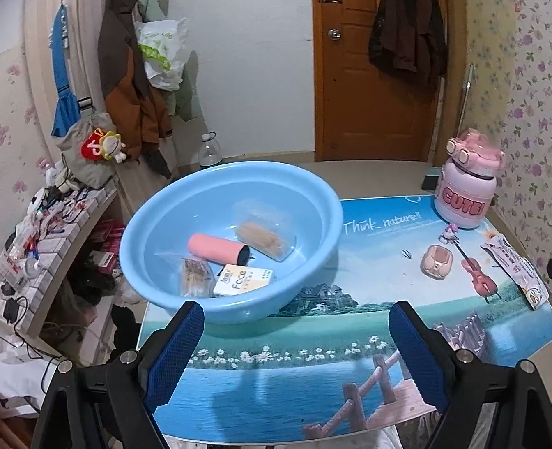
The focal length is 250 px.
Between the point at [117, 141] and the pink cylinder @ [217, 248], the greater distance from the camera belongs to the point at [117, 141].
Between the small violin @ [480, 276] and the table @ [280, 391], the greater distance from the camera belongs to the small violin.
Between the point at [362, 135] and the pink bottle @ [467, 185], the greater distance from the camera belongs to the point at [362, 135].
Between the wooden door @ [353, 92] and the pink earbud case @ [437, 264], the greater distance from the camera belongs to the wooden door.
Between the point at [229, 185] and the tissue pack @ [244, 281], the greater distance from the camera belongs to the point at [229, 185].
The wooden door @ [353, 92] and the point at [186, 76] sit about 1007 mm from each other.
